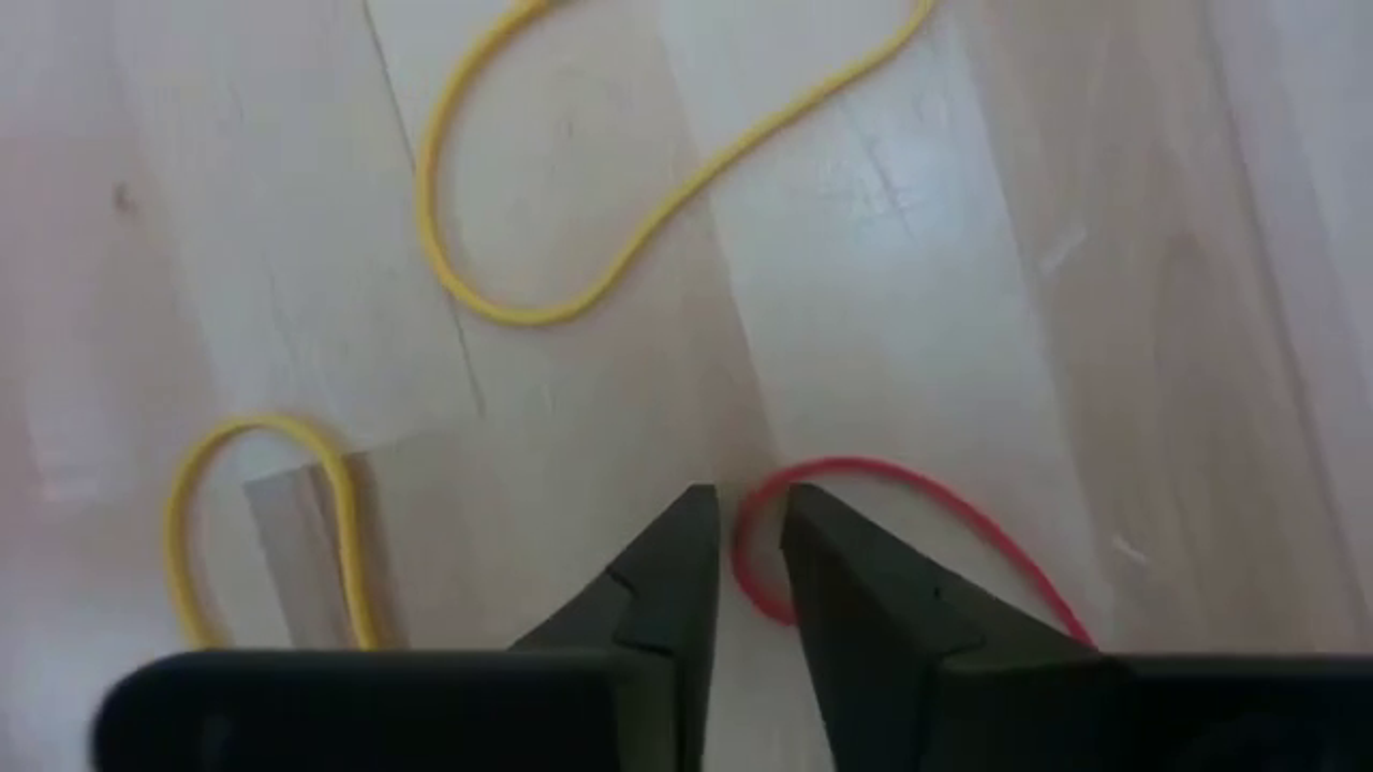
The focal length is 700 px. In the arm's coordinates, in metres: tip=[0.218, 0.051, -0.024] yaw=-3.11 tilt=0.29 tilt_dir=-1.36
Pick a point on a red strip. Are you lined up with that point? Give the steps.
Red strip: at (842, 464)
Where the gripper would land: (756, 508)
Gap right in the image ~ 0.013 m
Gap up in the image ~ 0.007 m
Image right, in the arm's axes = (cos(yaw), sin(yaw)) = (cos(-3.11), sin(-3.11)) = (-1.000, -0.032)
Image up, in the arm's axes = (-sin(yaw), cos(yaw)) = (0.032, -1.000)
Move = gap right * image right + gap up * image up = 0.013 * (-1.000, -0.032) + 0.007 * (0.032, -1.000) = (-0.013, -0.007) m
Target = tip + move = (0.218, 0.051) + (-0.013, -0.007) = (0.205, 0.044) m
Length of the move = sqrt((-0.013)**2 + (-0.007)**2) = 0.015 m
Lined up (within 0.02 m)? 0.015 < 0.02, so yes
